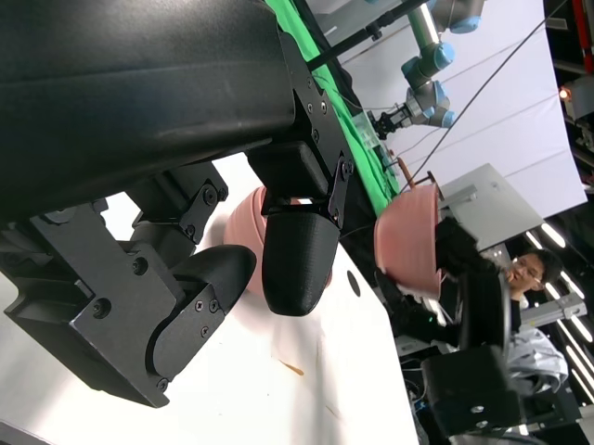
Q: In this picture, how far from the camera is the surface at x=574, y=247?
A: roughly 412cm
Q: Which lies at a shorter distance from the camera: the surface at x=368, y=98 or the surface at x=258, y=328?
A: the surface at x=258, y=328
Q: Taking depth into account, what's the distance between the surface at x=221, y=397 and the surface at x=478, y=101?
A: roughly 248cm
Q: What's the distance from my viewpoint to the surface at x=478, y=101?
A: roughly 228cm
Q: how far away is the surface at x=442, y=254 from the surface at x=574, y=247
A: roughly 480cm
